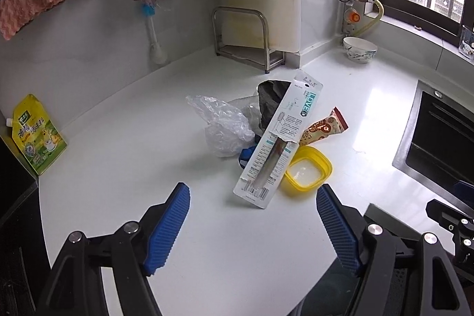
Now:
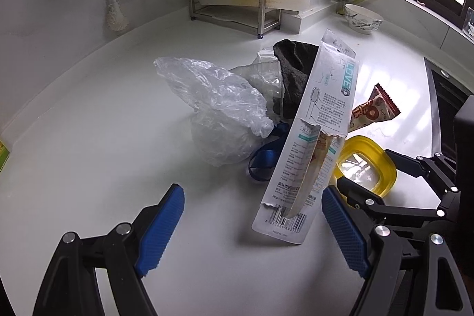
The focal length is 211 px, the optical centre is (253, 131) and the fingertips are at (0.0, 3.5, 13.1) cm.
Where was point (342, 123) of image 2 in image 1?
[297, 134]
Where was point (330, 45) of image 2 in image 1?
[300, 81]
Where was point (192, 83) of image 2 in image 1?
[205, 109]
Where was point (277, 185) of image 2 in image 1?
[250, 168]
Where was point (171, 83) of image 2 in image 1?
[194, 108]
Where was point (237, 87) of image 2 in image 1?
[230, 111]
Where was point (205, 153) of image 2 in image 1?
[213, 148]
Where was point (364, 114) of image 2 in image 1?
[320, 129]
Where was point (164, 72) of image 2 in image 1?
[190, 102]
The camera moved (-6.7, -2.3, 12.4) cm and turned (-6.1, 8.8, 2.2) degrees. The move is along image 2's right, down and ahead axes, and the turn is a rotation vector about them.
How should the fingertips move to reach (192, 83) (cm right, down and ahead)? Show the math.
Same point in image 1: (205, 109)
Lens distortion: small
Without the rotation = (205, 109) rotated by (6.1, -8.8, -2.2) degrees = (167, 87)
Parallax in x = 167 - 192 = -25 px
Pixels from centre = 167 - 253 = -86 px
Depth = (focal length · move right - pixels from centre · move ahead) / parallax = (211 · (-6.7) - (-86) · 12.4) / (-25) = (-1413.7 - (-1066.4)) / (-25) = -347.3 / (-25) = 13.9 cm
Right of the camera ≈ -4.3 cm
Down from the camera ≈ -3.4 cm
From the fingertips = (right, down, depth) - fingertips = (-4.3, -3.4, 13.9) - (0.0, 3.5, 13.1) = (-4.3, -6.9, 0.8) cm
Between the fingers? no
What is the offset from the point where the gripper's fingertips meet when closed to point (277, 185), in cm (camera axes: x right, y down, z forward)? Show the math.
Same point in image 1: (250, 168)
Lens distortion: small
Without the rotation = (250, 168) rotated by (6.1, -8.8, -2.2) degrees = (218, 146)
Parallax in x = 218 - 277 = -59 px
Pixels from centre = 218 - 253 = -35 px
Depth = (focal length · move right - pixels from centre · move ahead) / parallax = (211 · (-6.7) - (-35) · 12.4) / (-59) = (-1413.7 - (-434)) / (-59) = -979.7 / (-59) = 16.6 cm
Right of the camera ≈ 1.9 cm
Down from the camera ≈ 4.4 cm
From the fingertips = (right, down, depth) - fingertips = (1.9, 4.4, 16.6) - (0.0, 3.5, 13.1) = (1.9, 0.9, 3.5) cm
Between the fingers? no
